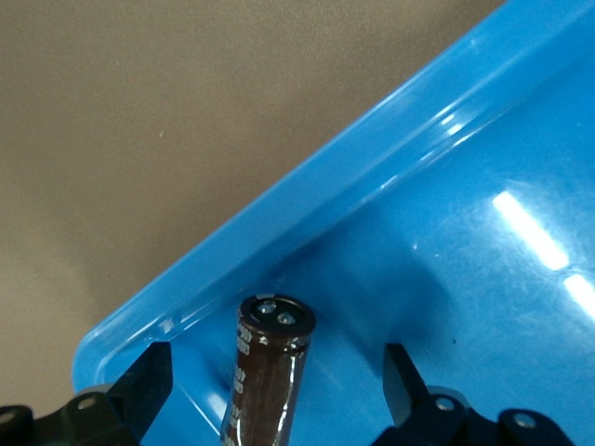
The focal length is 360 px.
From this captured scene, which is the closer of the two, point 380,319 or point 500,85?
point 500,85

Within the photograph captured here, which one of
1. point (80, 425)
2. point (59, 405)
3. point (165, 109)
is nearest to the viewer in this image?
point (80, 425)

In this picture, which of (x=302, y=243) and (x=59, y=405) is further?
(x=59, y=405)

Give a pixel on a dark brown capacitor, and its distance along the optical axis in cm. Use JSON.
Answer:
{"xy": [269, 381], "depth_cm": 13.0}

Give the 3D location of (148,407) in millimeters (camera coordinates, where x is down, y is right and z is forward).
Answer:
(65, -55, 128)

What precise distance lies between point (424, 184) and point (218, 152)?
0.079m

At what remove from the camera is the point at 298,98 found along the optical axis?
13.1cm

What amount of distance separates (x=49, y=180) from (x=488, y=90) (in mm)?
181

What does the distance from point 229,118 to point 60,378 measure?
17.4 centimetres

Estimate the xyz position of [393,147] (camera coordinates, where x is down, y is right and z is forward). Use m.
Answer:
(-0.022, 0.025, 0.098)

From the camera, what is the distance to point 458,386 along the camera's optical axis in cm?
14.2

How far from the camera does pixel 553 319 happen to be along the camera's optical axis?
127mm

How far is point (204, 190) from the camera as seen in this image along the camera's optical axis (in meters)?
0.149

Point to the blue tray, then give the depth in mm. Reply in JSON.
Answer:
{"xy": [373, 177], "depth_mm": 108}

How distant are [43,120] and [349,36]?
0.137 metres

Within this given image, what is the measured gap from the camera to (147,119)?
147 millimetres

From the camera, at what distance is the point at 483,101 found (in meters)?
0.102

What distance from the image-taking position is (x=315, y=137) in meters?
0.133

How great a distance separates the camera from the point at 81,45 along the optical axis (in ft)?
0.477
